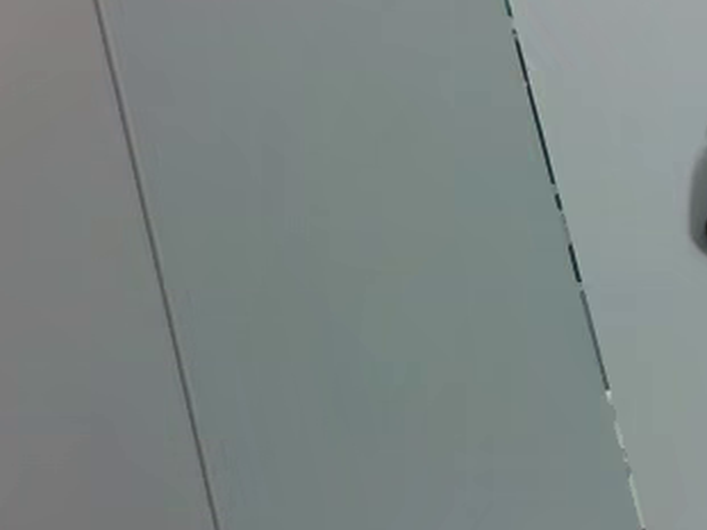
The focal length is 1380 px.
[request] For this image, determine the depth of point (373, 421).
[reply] 26.9 in.
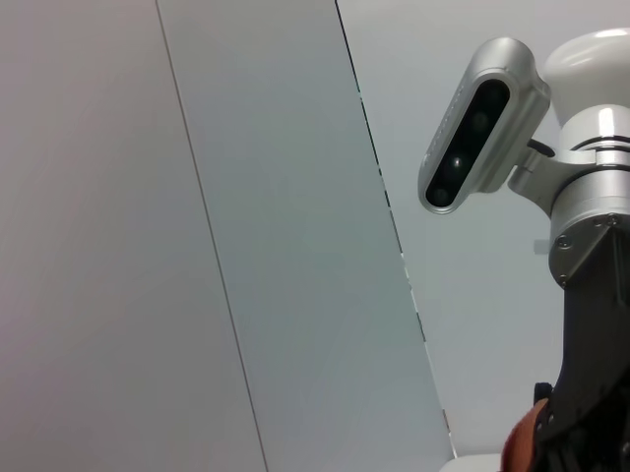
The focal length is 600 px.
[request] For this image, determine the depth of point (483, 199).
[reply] 32.8 in.
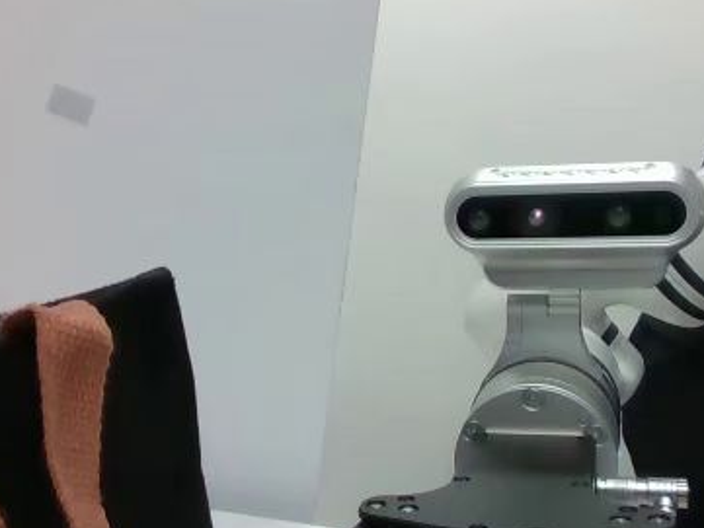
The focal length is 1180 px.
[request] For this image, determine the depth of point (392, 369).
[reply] 76.8 in.
